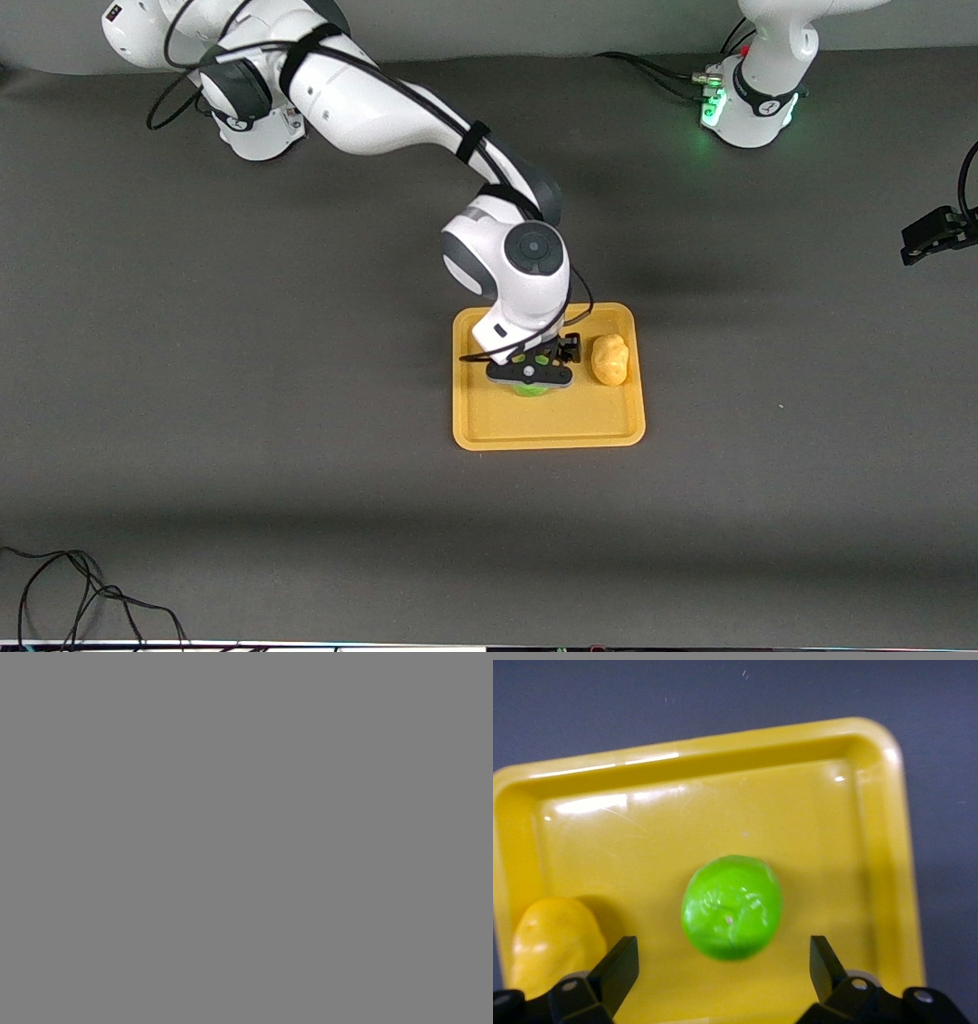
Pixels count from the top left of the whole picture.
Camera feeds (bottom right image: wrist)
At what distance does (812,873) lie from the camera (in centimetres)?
25.5

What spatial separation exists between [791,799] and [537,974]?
229 mm

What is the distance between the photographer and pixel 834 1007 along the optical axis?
92 millimetres

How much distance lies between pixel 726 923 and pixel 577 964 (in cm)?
11.4

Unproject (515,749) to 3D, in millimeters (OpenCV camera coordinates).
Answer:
(-195, -83, 255)

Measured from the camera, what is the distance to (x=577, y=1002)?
0.322 feet

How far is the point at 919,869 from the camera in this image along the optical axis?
0.841ft

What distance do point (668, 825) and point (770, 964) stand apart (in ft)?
0.500

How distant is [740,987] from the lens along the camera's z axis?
262 mm

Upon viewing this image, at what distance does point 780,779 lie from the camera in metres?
0.250

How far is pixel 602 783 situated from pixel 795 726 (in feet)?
0.526

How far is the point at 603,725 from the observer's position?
0.829 feet

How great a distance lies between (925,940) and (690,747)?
0.856 feet

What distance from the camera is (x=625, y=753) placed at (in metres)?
0.220

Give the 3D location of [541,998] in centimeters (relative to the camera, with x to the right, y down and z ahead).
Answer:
(-7.2, 5.8, 10.8)

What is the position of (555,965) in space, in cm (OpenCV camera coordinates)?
(-12.6, 8.5, 20.2)

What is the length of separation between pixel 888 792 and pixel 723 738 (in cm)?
12.9

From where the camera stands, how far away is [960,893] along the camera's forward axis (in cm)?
25.7
